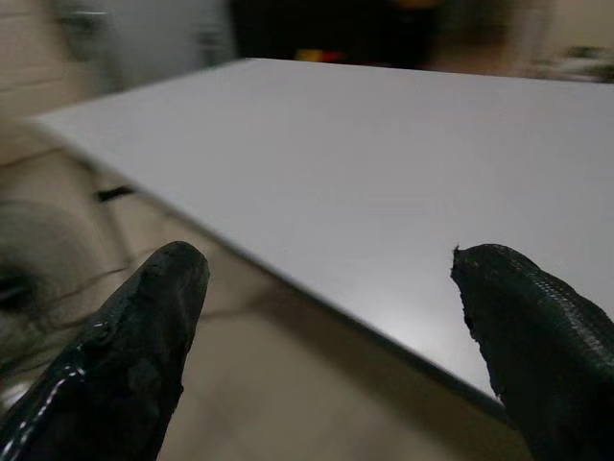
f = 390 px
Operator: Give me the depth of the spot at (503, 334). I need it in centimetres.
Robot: The z-distance from the camera to the spot at (503, 334) is 8.1 centimetres.
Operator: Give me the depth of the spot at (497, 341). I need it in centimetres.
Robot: The z-distance from the camera to the spot at (497, 341) is 8.2 centimetres.
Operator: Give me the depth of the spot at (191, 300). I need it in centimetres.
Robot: The z-distance from the camera to the spot at (191, 300) is 8.9 centimetres.
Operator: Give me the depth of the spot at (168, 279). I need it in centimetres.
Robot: The z-distance from the camera to the spot at (168, 279) is 8.1 centimetres.
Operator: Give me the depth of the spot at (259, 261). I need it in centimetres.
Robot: The z-distance from the camera to the spot at (259, 261) is 31.6 centimetres.
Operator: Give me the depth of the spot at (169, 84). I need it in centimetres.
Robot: The z-distance from the camera to the spot at (169, 84) is 90.7 centimetres.
